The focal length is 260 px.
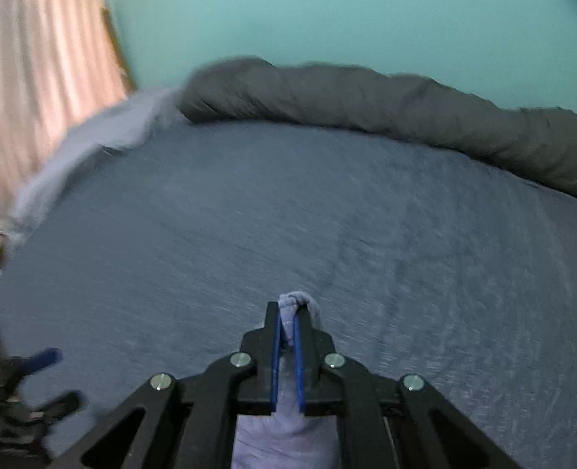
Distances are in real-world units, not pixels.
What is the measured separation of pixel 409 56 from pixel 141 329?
1050 millimetres

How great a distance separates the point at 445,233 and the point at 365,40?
2.482 feet

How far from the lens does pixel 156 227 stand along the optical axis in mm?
475

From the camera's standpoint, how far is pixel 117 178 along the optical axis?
0.68 m

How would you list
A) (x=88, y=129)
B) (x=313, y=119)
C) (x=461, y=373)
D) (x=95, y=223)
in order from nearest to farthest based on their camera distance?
(x=461, y=373) → (x=95, y=223) → (x=313, y=119) → (x=88, y=129)

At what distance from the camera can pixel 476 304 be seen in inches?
11.12

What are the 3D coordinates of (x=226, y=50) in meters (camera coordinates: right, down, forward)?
(-0.279, -0.846, 0.924)

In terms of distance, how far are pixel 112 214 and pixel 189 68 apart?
96.5cm

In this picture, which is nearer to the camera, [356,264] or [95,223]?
[356,264]

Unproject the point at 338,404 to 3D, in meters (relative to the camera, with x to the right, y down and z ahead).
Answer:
(0.016, 0.053, 0.066)

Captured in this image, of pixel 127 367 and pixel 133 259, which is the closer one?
pixel 127 367

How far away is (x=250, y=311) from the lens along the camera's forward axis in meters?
0.33

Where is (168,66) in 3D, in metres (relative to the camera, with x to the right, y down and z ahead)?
(-0.658, -0.939, 1.081)

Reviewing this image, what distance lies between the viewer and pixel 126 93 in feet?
4.12

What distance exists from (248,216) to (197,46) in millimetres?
1083

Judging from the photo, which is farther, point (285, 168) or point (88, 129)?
point (88, 129)

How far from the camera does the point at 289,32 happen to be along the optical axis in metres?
0.78

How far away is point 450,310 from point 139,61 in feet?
5.99

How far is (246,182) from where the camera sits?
1.803 feet

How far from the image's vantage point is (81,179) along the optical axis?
0.69 meters

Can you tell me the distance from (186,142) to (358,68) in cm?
63.0

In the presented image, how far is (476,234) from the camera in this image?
376 millimetres

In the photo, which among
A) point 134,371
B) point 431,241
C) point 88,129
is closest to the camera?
point 134,371
